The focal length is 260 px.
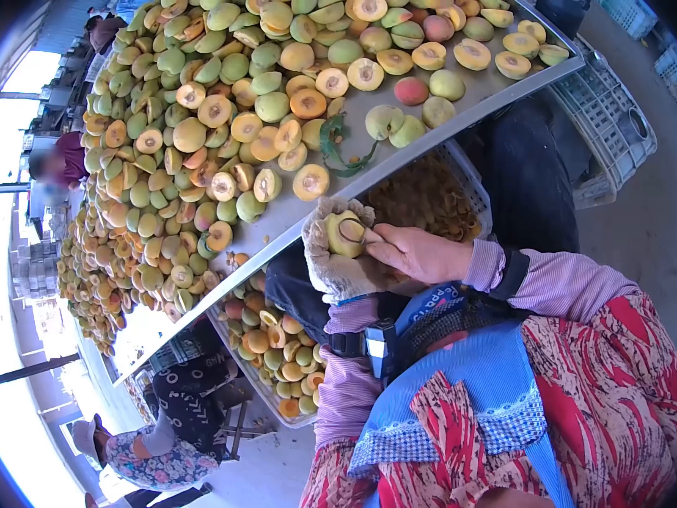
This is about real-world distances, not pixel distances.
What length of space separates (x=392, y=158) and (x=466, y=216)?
1.161 feet

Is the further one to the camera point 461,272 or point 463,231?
point 463,231

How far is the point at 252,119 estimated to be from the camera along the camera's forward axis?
0.415 m

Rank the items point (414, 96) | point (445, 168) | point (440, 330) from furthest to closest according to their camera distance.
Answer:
point (445, 168) > point (414, 96) > point (440, 330)

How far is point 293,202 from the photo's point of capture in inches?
18.06

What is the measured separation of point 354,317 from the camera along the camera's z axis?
29.8 cm

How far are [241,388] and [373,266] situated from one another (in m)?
1.097

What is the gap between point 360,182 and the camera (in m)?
0.351

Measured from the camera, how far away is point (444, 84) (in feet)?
1.029

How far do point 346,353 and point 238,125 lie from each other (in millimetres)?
421

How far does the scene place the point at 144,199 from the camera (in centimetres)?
45.9

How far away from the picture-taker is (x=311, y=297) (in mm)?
395

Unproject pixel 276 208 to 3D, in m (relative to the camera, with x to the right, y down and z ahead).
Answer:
(-0.115, -0.086, 0.471)

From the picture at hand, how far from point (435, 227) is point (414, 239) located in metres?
0.370

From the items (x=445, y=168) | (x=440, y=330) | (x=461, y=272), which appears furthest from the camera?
(x=445, y=168)

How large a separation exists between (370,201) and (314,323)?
38.6cm

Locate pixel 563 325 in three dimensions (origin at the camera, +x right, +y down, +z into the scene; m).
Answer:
(0.221, 0.069, 0.177)

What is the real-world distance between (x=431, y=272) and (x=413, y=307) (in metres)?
0.128

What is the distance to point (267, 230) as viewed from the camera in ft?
1.556

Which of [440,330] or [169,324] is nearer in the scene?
[440,330]

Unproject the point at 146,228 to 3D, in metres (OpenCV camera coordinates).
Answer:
(-0.452, -0.062, 0.488)

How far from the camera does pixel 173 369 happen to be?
721 millimetres
